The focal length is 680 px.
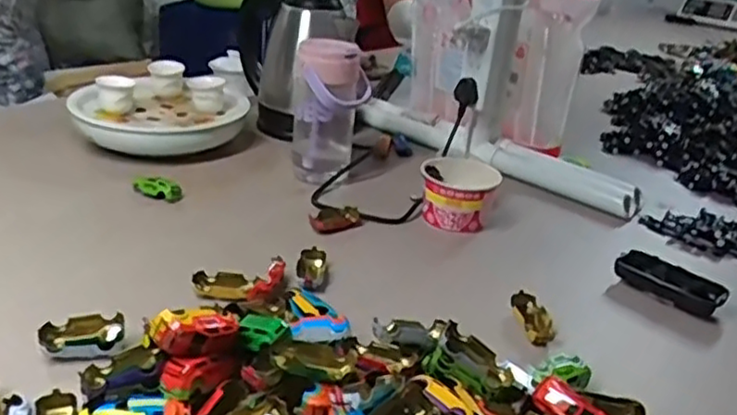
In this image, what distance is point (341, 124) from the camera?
35.30 inches

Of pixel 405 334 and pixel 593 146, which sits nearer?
pixel 405 334

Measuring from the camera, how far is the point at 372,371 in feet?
1.782

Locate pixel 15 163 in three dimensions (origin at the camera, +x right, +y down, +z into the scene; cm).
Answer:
(-45.2, -5.6, 87.5)

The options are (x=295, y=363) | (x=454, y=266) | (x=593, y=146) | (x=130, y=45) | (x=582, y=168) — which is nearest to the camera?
(x=295, y=363)

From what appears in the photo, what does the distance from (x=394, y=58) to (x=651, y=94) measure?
47.6 centimetres

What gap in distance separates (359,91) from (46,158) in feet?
1.378

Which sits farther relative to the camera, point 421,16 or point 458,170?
point 421,16

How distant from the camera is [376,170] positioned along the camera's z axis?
0.969m

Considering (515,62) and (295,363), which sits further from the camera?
(515,62)

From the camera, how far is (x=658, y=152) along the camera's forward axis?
0.969 m

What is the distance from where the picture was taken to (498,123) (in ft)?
3.255

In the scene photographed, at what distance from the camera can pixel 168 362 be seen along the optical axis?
0.496m

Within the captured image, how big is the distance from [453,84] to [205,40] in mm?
1170

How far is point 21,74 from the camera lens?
214.5 cm

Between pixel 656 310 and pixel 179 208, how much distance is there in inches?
21.62

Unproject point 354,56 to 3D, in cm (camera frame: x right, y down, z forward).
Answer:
(-1.8, -18.8, 85.1)

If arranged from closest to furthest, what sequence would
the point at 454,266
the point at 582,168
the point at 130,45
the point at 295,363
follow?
the point at 295,363
the point at 454,266
the point at 582,168
the point at 130,45

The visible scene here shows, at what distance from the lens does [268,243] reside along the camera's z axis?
0.765 meters

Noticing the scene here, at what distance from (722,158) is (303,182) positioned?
21.14 inches

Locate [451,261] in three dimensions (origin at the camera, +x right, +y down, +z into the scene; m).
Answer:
(0.088, 0.057, 0.725)

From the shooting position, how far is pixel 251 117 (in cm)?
108.1

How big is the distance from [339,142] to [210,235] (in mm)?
232
